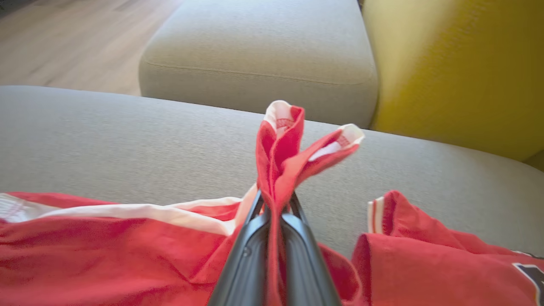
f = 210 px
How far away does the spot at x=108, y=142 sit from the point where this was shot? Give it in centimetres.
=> It's roughly 30.8 centimetres from the lens.
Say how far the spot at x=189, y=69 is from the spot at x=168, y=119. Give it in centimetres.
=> I'd say 20.4 centimetres.
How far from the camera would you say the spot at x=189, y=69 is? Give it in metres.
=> It's about 0.481 metres away.
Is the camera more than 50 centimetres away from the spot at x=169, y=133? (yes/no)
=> No.
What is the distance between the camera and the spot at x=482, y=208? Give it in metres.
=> Estimated at 0.249 metres.
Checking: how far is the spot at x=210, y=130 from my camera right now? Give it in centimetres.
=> About 32.4 centimetres.
